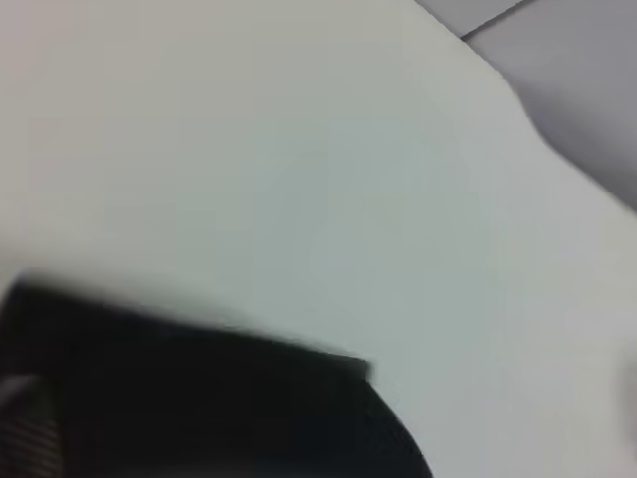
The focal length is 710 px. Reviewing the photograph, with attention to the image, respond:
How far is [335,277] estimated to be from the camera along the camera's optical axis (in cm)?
29.8

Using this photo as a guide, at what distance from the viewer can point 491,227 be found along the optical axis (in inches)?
14.26

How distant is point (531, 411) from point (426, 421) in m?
0.07

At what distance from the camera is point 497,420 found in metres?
0.34

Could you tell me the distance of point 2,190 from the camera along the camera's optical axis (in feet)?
0.75

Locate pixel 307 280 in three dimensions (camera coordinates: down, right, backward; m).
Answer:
(0.017, -0.005, -0.289)

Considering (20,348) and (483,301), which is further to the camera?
(483,301)

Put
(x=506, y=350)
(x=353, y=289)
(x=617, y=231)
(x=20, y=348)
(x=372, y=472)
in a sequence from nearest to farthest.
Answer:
(x=20, y=348) < (x=372, y=472) < (x=353, y=289) < (x=506, y=350) < (x=617, y=231)

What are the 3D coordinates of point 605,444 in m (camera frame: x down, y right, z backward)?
(0.110, 0.153, -0.380)

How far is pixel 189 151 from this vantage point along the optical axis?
10.56 inches

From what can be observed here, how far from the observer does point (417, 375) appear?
314 millimetres

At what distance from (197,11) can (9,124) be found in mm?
88

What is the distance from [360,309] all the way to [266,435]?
0.08 m

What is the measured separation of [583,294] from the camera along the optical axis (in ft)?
1.30

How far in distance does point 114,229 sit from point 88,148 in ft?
0.09

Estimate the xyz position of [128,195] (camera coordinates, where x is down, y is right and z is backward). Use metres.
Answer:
(-0.015, -0.066, -0.251)

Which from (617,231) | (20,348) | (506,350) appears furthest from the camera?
(617,231)

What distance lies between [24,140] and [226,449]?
0.387 ft

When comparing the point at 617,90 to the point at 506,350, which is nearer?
the point at 506,350

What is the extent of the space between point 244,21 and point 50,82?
0.09m

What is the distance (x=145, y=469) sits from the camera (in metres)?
0.21

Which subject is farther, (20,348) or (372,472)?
(372,472)

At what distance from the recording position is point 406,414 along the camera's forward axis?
306 millimetres
